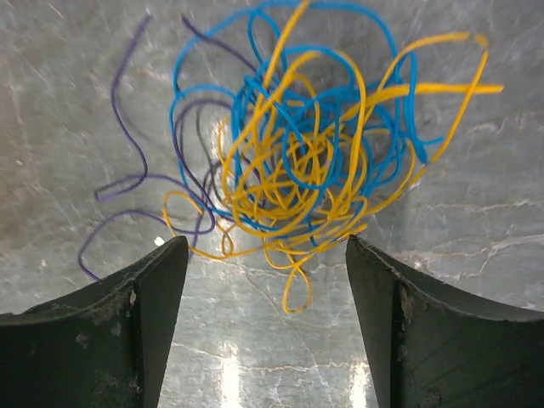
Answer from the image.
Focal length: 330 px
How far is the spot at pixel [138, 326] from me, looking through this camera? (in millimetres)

94 millimeters

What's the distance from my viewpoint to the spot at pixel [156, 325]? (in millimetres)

110 millimeters

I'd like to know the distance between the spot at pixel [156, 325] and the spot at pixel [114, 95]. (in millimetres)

148 millimeters

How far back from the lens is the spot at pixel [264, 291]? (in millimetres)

208 millimeters

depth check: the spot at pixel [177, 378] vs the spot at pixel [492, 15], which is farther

the spot at pixel [177, 378]

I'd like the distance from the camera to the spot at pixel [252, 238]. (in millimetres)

201 millimeters

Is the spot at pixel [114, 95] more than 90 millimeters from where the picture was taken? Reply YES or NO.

YES

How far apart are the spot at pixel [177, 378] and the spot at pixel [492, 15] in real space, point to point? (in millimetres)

287 millimeters

